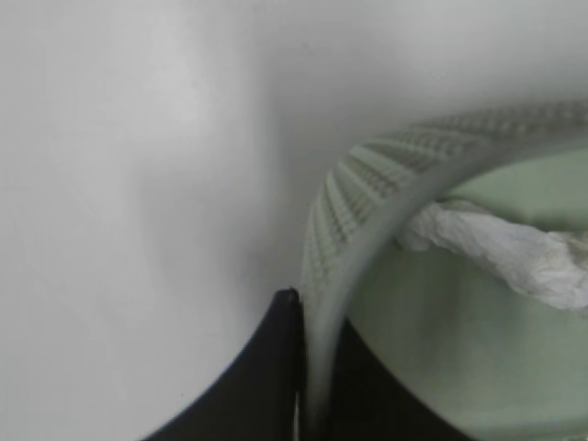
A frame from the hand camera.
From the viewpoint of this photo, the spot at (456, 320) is 18.3 cm away.
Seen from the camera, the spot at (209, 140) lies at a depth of 19.1 cm.
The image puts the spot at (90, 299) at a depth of 20.9 cm.
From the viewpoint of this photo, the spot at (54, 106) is 17.9 cm away.
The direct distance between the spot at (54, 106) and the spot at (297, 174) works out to 10.1 cm.
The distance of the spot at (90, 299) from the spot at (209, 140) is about 9.3 cm.
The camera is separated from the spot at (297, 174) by 20.0 cm.
